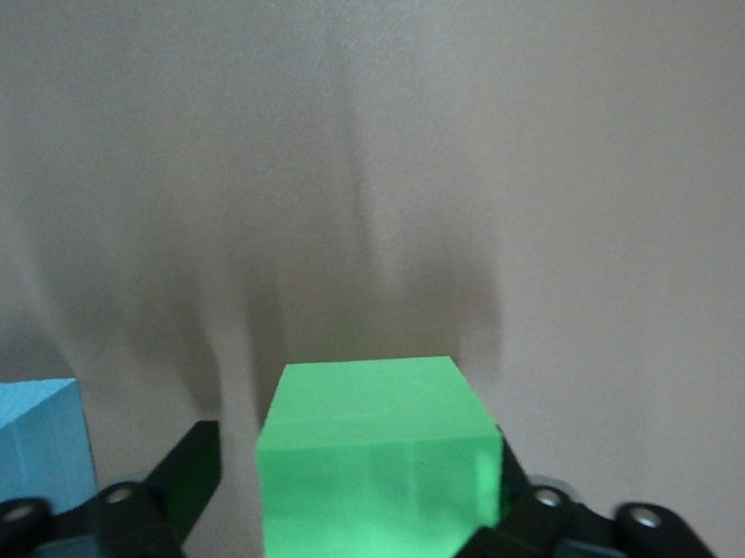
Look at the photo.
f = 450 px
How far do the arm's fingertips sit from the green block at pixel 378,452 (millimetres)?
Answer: approx 63 millimetres
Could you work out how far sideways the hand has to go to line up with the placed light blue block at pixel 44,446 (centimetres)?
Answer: It comes to 9.4 centimetres to the left.
